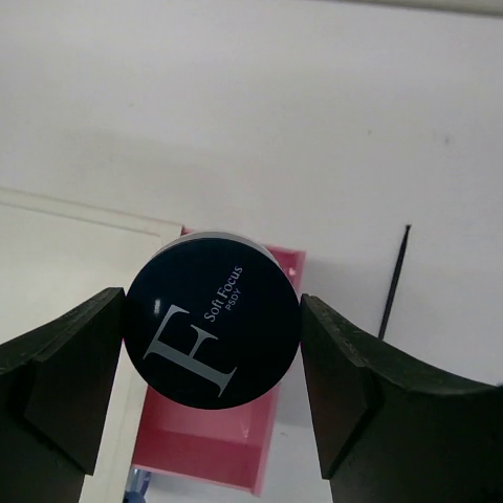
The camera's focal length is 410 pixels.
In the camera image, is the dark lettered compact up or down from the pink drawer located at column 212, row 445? up
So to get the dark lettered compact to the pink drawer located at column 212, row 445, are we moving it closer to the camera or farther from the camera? farther
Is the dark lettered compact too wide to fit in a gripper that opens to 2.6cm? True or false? true
